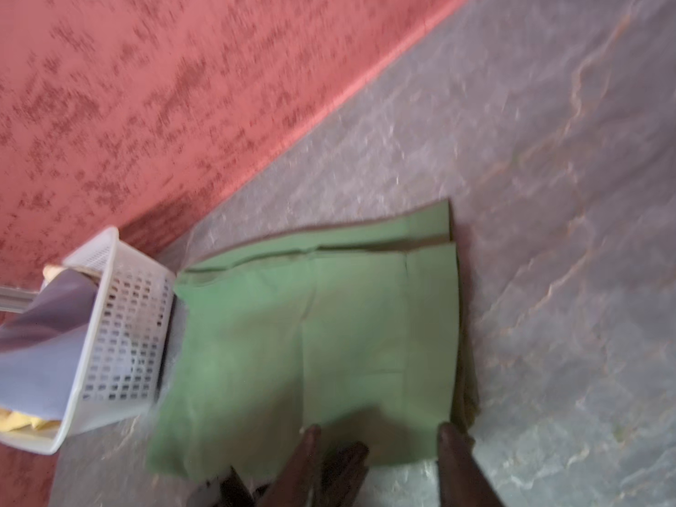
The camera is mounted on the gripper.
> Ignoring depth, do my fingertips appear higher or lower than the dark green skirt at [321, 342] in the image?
In the image, the fingertips appear lower than the dark green skirt at [321, 342].
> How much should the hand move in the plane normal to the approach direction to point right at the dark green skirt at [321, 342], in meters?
Move the gripper 0.05 meters to the left and 0.10 meters down.
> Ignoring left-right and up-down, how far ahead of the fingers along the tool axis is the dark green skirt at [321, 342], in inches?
6 inches forward.
